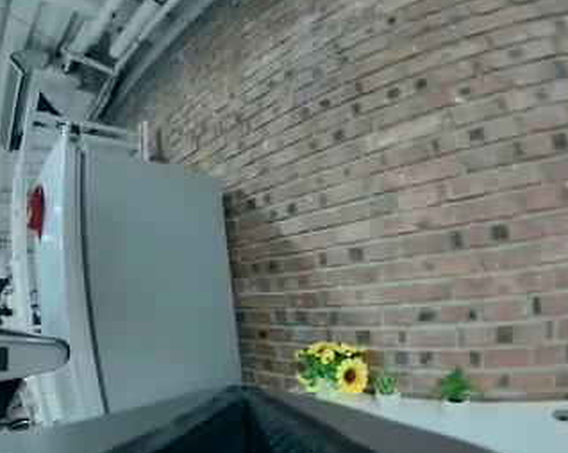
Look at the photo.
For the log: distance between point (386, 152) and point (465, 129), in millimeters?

about 204 mm

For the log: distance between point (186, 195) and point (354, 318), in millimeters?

about 622 mm

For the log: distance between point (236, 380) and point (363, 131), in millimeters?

about 883 mm

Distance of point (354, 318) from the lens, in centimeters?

about 72.1 cm

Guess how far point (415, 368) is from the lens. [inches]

about 24.3 in

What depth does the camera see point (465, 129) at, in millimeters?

about 599 mm

